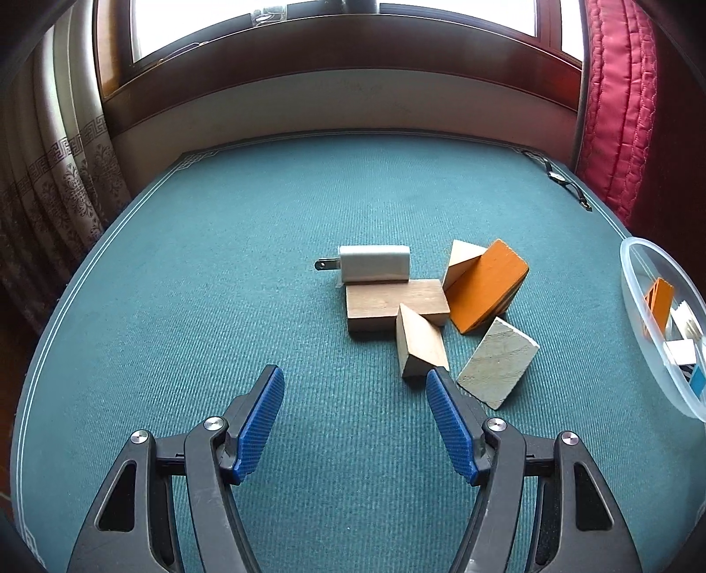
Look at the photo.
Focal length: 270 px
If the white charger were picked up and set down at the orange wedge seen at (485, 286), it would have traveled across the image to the right.
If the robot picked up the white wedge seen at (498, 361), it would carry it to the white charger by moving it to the left in the frame.
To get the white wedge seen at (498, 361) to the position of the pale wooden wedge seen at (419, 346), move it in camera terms 43mm left, 10mm up and 4mm forward.
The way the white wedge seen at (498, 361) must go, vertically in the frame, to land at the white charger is up.
